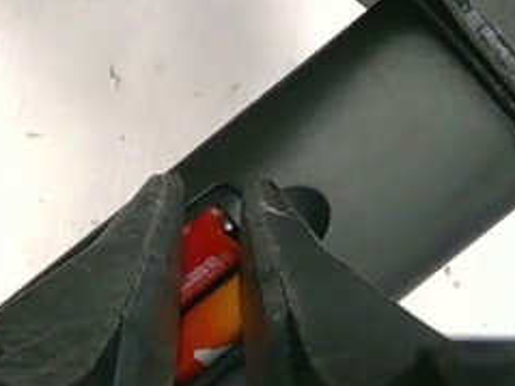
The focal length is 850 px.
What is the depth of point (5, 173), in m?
0.312
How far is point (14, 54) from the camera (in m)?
0.327
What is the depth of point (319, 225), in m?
0.145
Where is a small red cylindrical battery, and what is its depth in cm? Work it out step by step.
Location: (212, 251)
Endpoints: (210, 291), (213, 209)
Apparent size = sqrt((213 - 210)^2 + (291 - 209)^2) = 82 px
Actual size: about 1.3 cm
Depth = focal length * actual size / apparent size = 850 * 1.3 / 82 = 13.5 cm
